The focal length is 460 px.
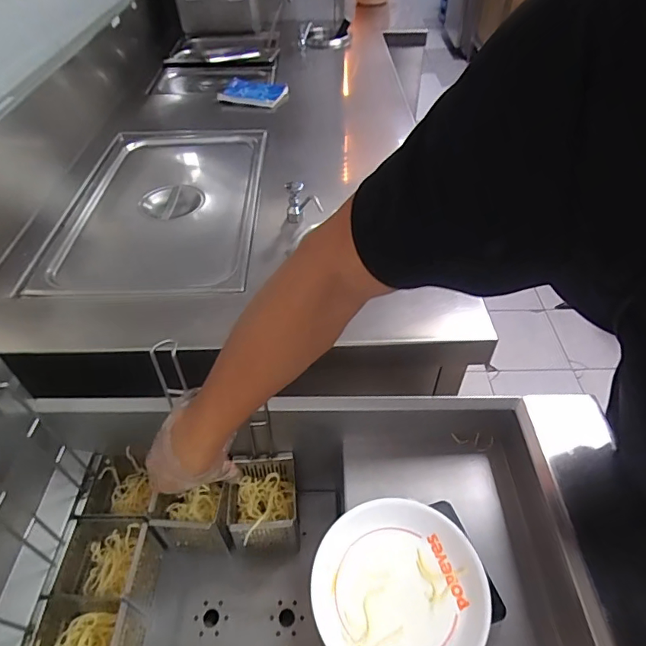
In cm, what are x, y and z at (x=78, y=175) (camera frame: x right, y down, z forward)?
(-62.7, -37.7, 117.1)

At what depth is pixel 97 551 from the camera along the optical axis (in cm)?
63.5

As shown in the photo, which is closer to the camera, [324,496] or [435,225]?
[435,225]

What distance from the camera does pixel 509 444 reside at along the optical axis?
0.614 metres

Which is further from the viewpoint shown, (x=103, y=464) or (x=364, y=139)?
(x=364, y=139)

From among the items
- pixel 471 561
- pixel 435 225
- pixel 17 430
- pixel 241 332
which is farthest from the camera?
pixel 17 430

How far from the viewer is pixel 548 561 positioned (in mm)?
547

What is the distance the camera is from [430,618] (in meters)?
0.459

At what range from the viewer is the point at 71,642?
556 millimetres

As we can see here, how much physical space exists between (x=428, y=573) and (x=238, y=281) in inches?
17.83

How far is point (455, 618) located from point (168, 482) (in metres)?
0.324

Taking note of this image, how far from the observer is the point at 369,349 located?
592mm

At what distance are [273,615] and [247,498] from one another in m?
0.156

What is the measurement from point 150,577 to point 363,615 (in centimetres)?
32.3

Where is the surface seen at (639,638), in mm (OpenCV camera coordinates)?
(288, 288, 417)

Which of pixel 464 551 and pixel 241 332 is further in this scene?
pixel 464 551

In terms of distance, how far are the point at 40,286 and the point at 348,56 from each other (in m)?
1.226

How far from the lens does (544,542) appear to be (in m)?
0.560

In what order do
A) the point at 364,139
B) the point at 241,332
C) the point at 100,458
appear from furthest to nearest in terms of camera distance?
the point at 364,139
the point at 100,458
the point at 241,332

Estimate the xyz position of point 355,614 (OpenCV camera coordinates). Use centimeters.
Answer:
(3.3, 29.4, 46.2)

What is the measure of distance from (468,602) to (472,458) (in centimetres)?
18.9

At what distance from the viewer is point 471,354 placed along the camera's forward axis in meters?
0.612

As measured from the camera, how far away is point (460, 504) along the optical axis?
0.590m
